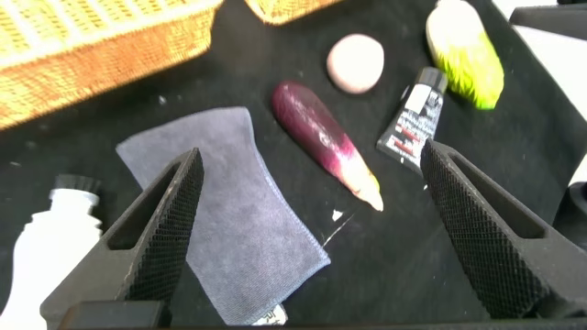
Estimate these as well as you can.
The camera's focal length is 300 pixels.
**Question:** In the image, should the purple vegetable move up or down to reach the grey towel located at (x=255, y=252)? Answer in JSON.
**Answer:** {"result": "down"}

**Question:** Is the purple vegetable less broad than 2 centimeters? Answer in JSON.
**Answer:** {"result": false}

